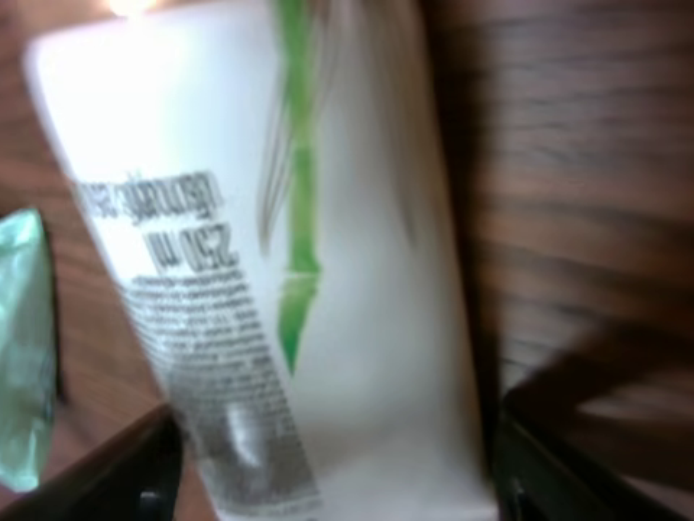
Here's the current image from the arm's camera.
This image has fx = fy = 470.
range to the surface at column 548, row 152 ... 73 mm.
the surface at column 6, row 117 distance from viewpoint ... 144 mm.
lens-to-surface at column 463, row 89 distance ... 75 mm.
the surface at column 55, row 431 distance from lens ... 234 mm.
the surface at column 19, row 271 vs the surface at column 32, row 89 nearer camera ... The surface at column 32, row 89.
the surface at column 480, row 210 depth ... 82 mm.
